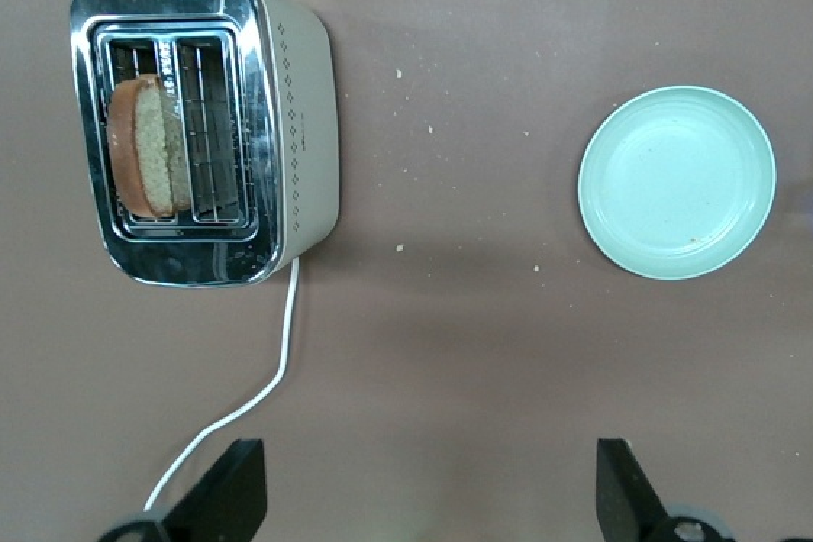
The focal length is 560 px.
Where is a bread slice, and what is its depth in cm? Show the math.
Position in the image: (142, 123)
Edges: (137, 79), (156, 217)
Span in the image = √((156 - 137)² + (217 - 79)²) = 139 px
Actual span ≈ 9.9 cm
Distance from the camera = focal length · actual span / span in the image = 560 · 9.9 / 139 = 39.9 cm
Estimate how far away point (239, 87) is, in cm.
41.4
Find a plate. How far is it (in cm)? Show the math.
Position in the image: (677, 170)
Edges: (578, 182), (774, 182)
Span in the image = 774 - 578 = 196 px
Actual span ≈ 19.7 cm
Distance from the camera = focal length · actual span / span in the image = 560 · 19.7 / 196 = 56.3 cm
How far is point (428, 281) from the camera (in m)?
0.629
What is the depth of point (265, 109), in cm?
41.8
